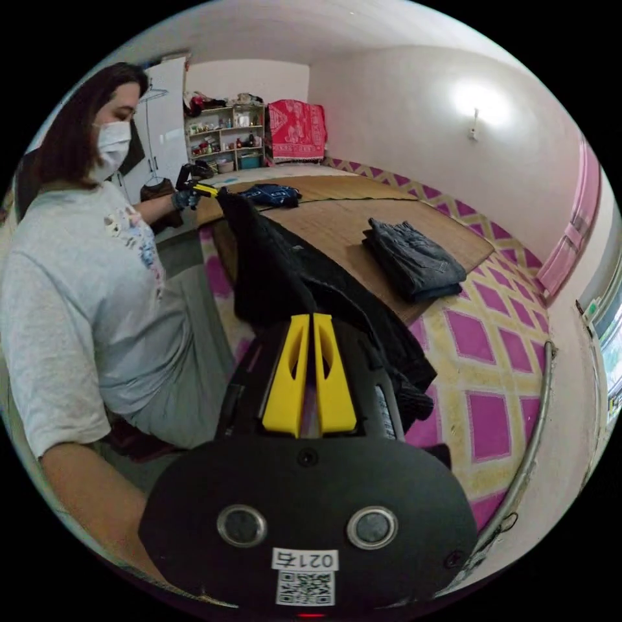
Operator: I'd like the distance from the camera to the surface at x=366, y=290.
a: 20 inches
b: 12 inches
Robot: a
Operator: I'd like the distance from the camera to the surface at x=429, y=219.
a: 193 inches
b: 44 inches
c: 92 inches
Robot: b
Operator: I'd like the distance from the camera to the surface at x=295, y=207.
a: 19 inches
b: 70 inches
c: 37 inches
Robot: c
